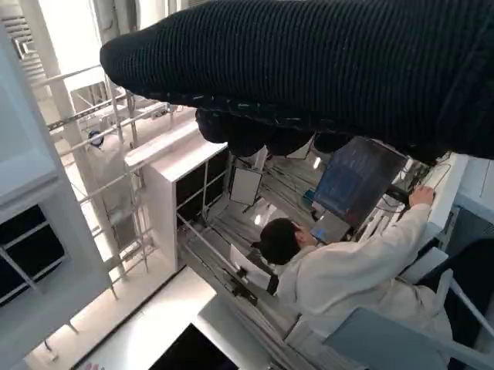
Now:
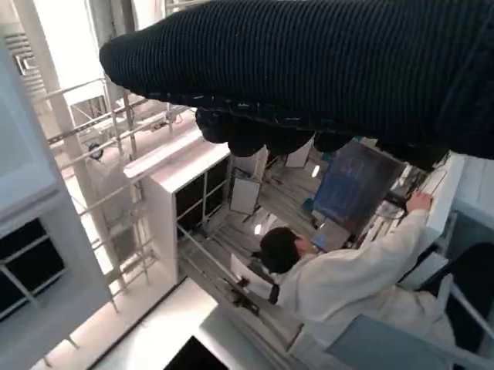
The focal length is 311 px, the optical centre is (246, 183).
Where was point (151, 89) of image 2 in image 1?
on the gripper
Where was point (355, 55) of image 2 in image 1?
on the gripper
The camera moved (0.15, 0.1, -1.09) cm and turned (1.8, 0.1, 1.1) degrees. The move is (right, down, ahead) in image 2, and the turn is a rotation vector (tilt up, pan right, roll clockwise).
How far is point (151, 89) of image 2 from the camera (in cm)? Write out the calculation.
Same point in image 1: it moves with the camera, so can't triangulate
Depth by eye: about 8.4 cm
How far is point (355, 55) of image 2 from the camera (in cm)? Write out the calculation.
Same point in image 1: it moves with the camera, so can't triangulate
Depth by eye: about 5.8 cm
